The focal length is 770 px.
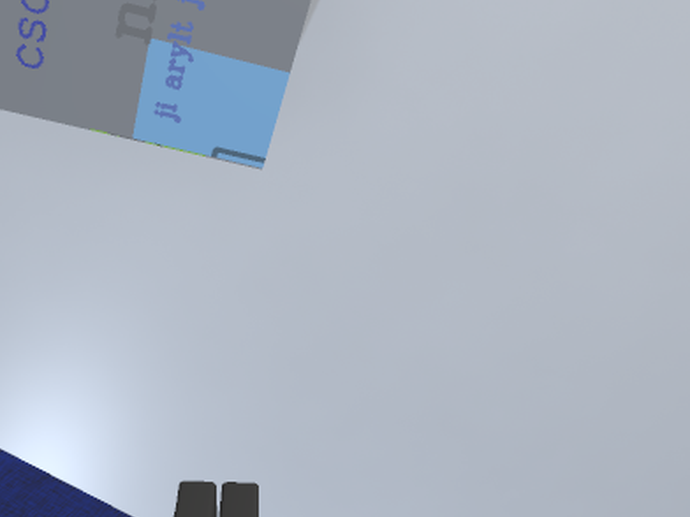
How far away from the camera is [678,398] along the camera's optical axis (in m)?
0.329

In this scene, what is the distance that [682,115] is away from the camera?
10.09 inches

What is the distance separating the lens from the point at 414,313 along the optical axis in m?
0.293

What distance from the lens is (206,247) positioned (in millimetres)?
268

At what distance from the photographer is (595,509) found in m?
0.366

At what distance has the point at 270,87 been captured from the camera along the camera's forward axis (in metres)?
0.203

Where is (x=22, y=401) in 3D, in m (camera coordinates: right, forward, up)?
(-0.133, 0.302, -0.059)

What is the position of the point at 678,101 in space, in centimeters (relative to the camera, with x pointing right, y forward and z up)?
(10.3, 25.4, 4.9)

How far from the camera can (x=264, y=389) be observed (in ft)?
1.012

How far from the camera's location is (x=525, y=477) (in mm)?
350

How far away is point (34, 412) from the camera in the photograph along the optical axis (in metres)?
0.306

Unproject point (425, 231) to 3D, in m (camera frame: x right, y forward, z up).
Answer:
(0.027, 0.272, 0.009)
